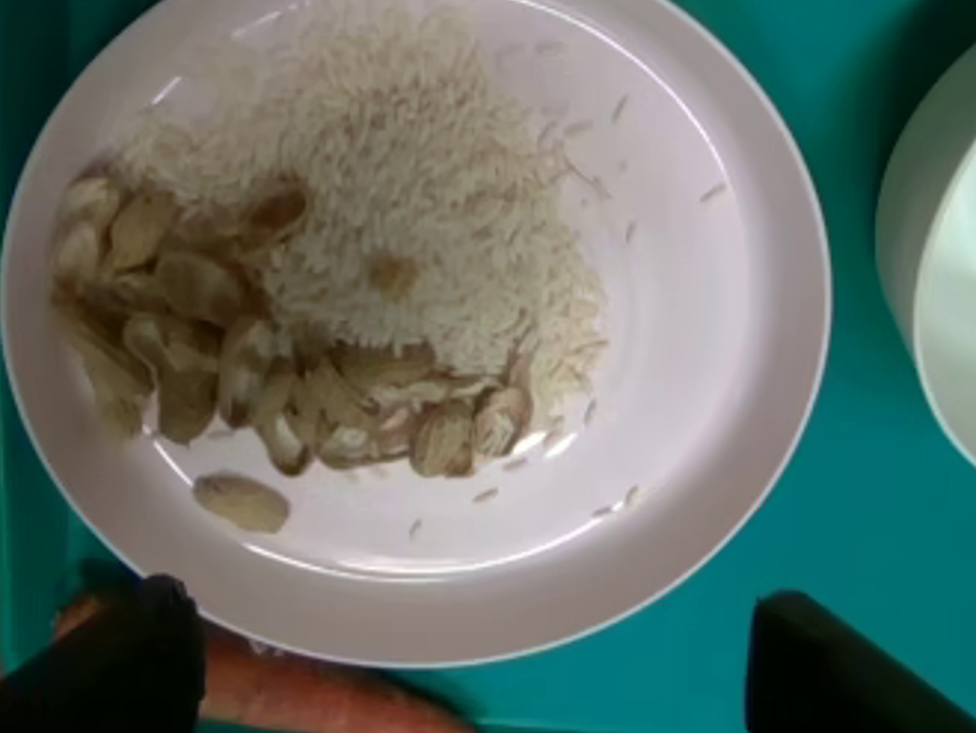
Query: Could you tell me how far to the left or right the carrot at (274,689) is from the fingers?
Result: Roughly 55 millimeters to the left.
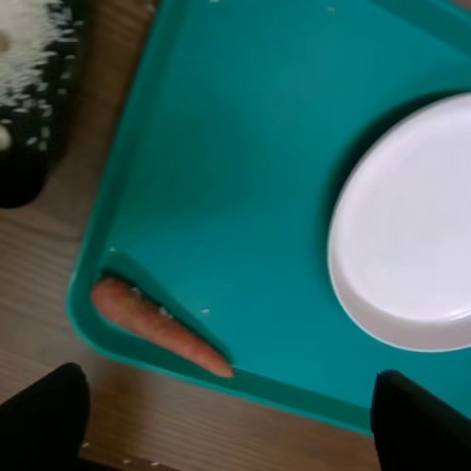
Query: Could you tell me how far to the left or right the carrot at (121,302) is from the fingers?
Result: Roughly 73 millimeters to the left.
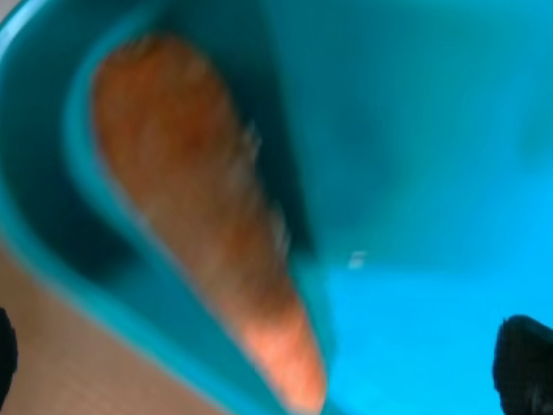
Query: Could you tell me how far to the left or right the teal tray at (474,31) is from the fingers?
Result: Roughly 47 millimeters to the right.
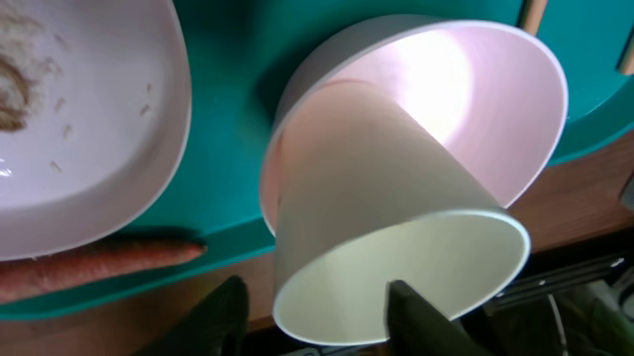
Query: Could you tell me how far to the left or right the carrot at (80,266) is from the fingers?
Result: Roughly 124 millimeters to the left.
